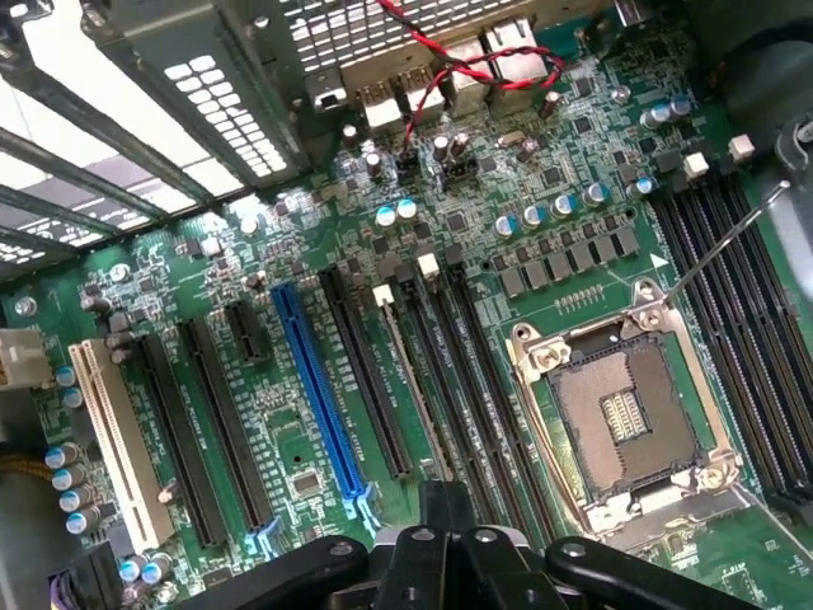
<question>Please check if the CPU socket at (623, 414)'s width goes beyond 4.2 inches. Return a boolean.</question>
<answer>False</answer>
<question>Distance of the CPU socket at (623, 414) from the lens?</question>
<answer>Approx. 8.3 inches</answer>
